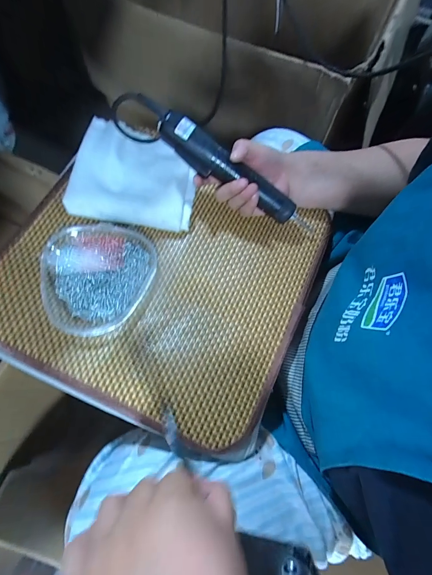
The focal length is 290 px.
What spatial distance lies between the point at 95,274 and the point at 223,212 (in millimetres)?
194

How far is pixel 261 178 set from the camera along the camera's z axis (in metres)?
0.39

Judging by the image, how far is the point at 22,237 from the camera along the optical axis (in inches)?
15.65

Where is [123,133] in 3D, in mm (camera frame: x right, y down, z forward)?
(-124, -208, 403)

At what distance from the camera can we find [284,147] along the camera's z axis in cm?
48.3

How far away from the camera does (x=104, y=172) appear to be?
0.40 metres

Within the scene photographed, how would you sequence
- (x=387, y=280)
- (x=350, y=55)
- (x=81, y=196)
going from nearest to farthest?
(x=387, y=280)
(x=81, y=196)
(x=350, y=55)

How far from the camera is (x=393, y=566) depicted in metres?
0.19

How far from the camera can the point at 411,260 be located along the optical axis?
10.26 inches

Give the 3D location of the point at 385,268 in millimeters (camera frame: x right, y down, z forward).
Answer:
(168, -19, 287)

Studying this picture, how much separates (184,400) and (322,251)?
27.7 centimetres

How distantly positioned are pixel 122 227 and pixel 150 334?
156 mm

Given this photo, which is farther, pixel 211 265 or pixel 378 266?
pixel 211 265

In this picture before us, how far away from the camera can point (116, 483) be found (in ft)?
1.07

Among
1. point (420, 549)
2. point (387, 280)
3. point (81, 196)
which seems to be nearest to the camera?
point (420, 549)

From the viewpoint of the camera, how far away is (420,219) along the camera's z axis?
27.0 cm

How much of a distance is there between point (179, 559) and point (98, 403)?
0.22 meters

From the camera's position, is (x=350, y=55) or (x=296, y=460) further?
(x=350, y=55)

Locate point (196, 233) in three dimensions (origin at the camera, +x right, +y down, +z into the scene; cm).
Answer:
(-2.7, -7.6, 41.6)

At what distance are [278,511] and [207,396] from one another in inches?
5.75

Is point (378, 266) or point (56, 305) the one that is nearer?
point (378, 266)

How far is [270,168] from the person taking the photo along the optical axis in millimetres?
391

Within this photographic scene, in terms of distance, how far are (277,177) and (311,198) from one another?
0.194 ft
